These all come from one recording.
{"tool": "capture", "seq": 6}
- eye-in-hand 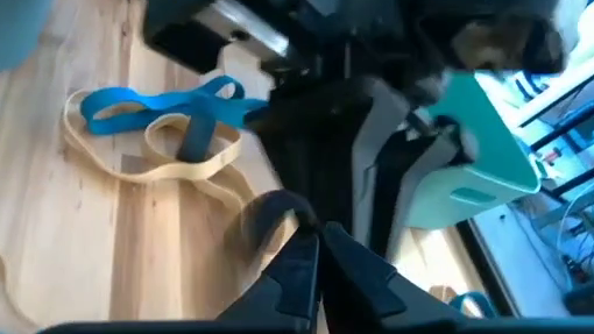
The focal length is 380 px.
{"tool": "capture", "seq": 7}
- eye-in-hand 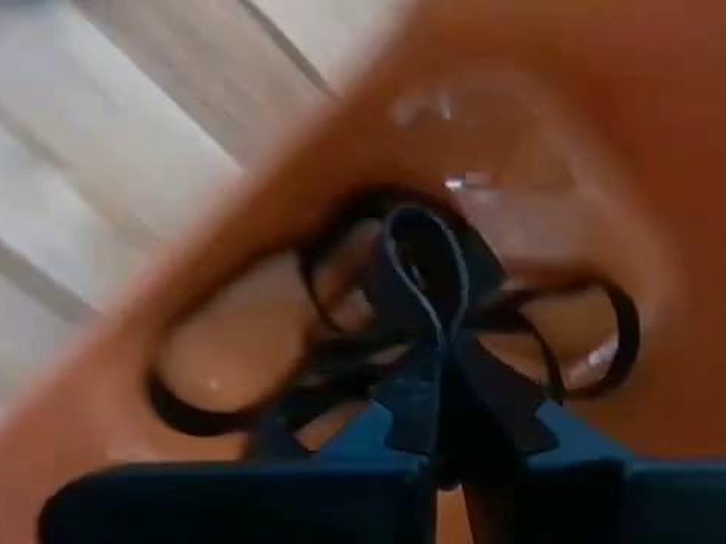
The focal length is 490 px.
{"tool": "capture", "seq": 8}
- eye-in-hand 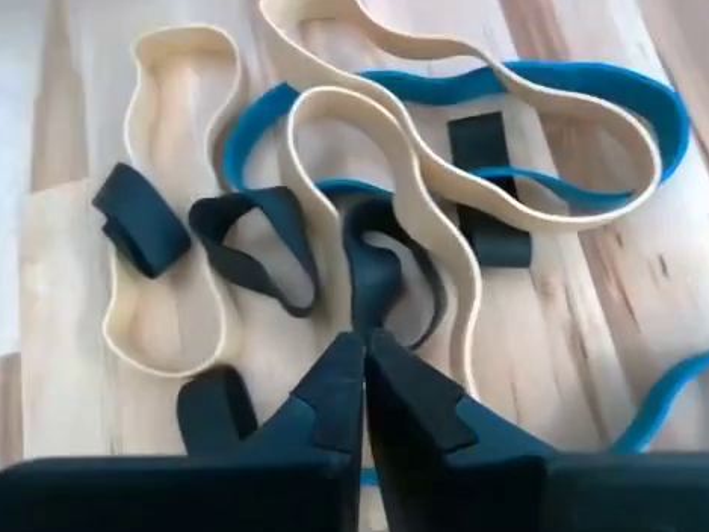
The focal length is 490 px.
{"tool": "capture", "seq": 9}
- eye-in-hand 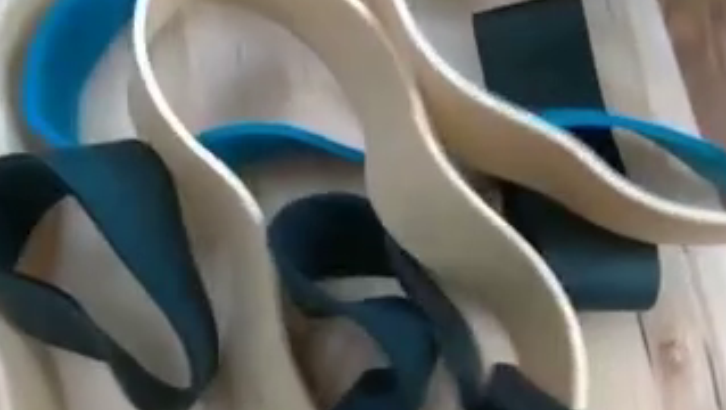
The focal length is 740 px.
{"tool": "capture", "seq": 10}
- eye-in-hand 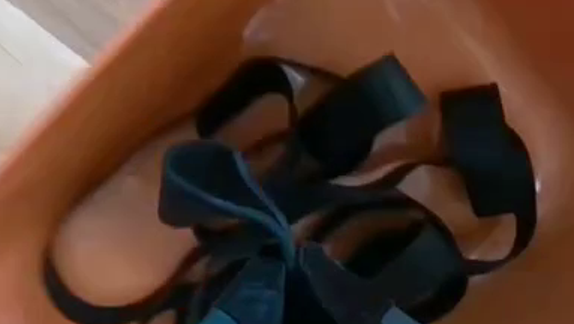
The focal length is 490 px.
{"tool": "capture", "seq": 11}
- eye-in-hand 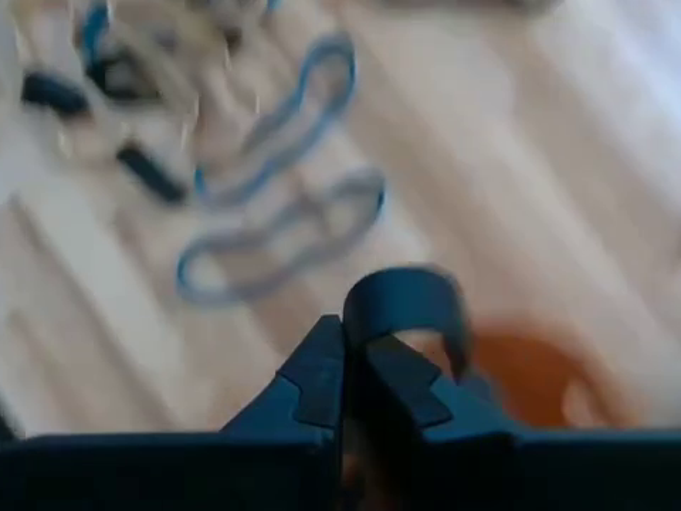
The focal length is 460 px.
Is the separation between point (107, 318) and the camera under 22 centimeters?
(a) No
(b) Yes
(a) No
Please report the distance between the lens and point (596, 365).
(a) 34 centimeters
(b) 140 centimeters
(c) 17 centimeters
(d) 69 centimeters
(a) 34 centimeters
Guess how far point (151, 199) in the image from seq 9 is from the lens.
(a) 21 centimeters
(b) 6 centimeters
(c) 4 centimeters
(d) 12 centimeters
(d) 12 centimeters
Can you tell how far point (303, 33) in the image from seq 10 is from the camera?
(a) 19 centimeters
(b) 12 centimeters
(a) 19 centimeters
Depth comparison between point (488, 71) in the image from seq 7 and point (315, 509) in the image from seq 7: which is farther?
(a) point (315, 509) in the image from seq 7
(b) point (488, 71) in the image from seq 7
(b) point (488, 71) in the image from seq 7
